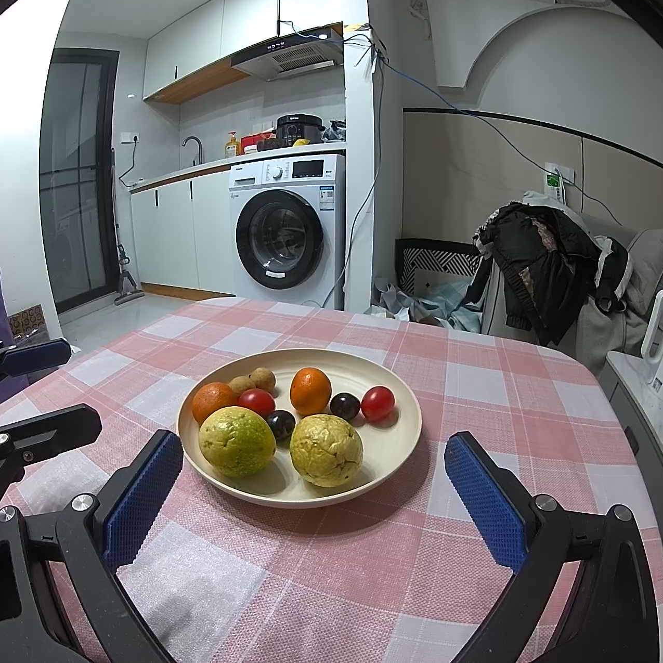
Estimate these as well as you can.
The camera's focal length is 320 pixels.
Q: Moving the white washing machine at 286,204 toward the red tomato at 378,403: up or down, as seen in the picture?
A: down
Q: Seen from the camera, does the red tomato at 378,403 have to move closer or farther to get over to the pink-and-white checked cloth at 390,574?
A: closer
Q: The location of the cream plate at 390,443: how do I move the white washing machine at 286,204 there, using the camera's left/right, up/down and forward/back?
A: right 0.182 m / down 0.734 m / back 1.117 m
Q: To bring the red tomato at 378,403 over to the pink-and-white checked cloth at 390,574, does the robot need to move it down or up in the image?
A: down
